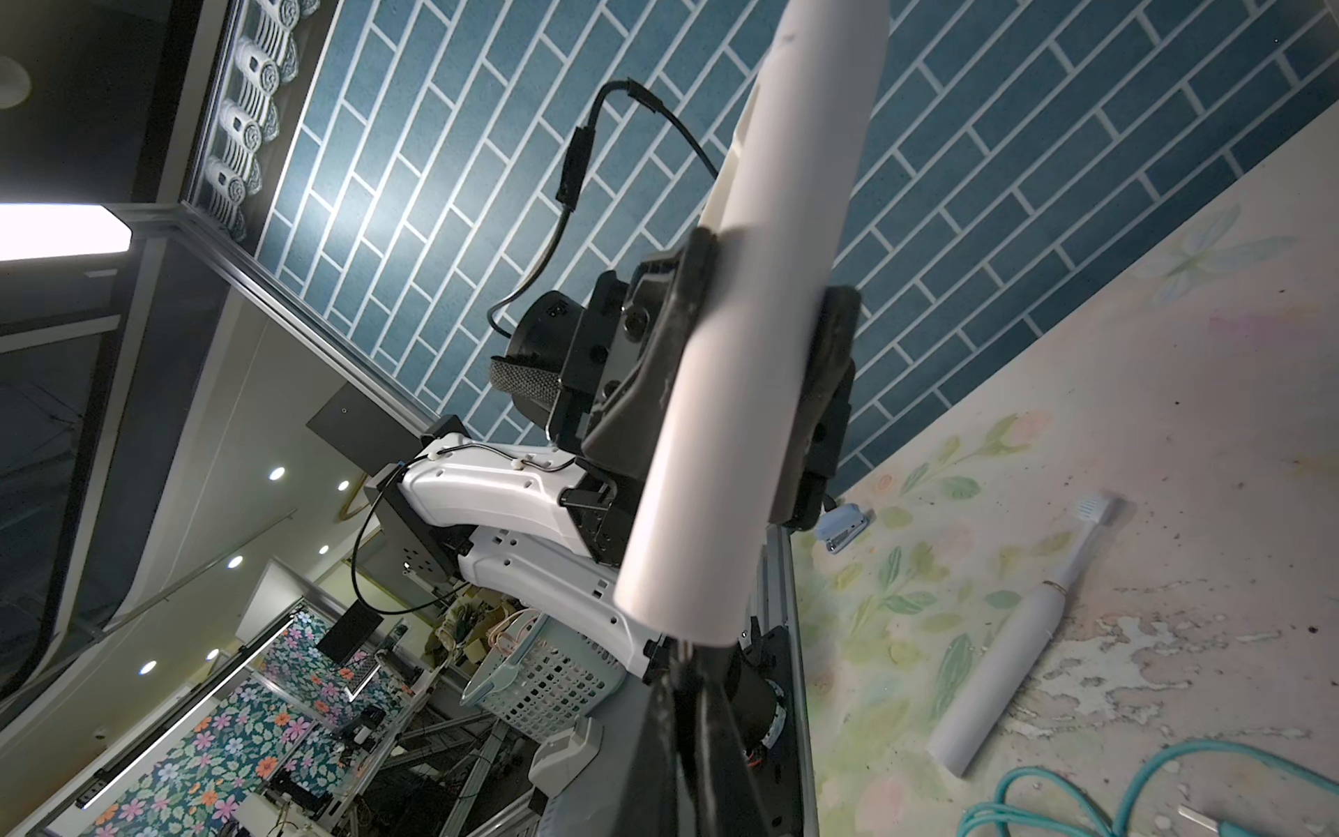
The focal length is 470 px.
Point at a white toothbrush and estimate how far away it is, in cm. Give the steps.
Position in the image: (983, 699)
Endpoints: (941, 765), (1112, 495)
Size in the image = √((1112 − 941)² + (765 − 495)²) = 320 px
True size ≈ 22.1 cm
Distance from the camera = focal length × true size / size in the image = 470 × 22.1 / 320 = 32.5 cm
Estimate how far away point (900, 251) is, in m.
0.55
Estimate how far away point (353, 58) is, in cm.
55.8
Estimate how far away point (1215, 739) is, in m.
0.23
